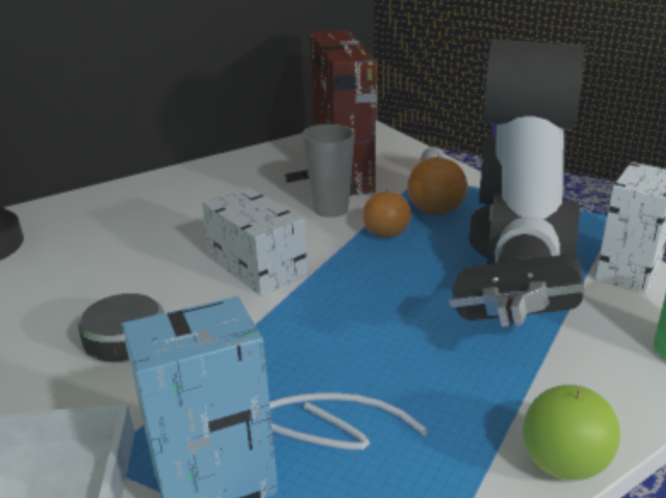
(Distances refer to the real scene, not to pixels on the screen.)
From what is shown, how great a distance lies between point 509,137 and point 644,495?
1167mm

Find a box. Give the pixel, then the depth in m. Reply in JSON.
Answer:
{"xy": [347, 98], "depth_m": 1.024}

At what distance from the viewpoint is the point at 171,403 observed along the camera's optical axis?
1.741 ft

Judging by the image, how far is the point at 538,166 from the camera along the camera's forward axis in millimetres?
789

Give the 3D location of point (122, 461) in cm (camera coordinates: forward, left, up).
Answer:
(63.2, 17.5, -17.8)

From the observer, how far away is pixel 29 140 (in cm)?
107.0

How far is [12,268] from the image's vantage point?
0.944 metres

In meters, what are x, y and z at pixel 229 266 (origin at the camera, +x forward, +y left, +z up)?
(0.915, 0.124, -0.022)

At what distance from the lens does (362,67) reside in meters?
1.007

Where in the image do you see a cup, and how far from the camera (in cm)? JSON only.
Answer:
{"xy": [330, 167], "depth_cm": 99.6}

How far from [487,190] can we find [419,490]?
0.408 meters

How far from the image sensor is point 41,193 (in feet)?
3.640

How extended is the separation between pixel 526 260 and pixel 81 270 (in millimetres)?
544

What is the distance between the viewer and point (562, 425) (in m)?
0.579

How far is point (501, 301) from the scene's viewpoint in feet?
2.219
